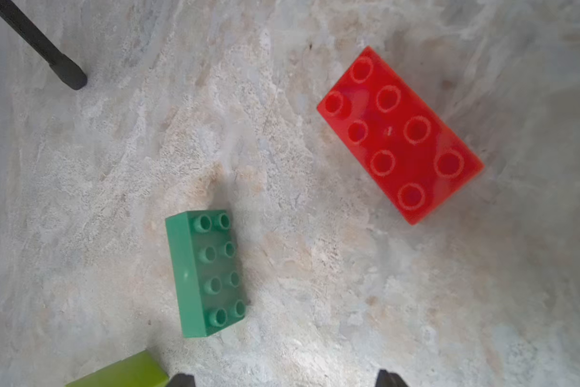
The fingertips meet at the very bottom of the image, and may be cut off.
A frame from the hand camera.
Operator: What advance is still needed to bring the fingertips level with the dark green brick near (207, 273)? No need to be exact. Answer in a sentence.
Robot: Looking down the gripper's axis, the fingertips are behind the dark green brick near (207, 273) by 8 cm.
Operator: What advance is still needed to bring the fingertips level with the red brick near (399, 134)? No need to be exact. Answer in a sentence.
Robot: Looking down the gripper's axis, the fingertips are behind the red brick near (399, 134) by 6 cm.
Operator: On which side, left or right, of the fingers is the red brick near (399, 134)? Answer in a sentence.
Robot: In this image, the red brick near (399, 134) sits on the gripper's right.
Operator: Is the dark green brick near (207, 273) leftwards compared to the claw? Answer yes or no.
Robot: yes
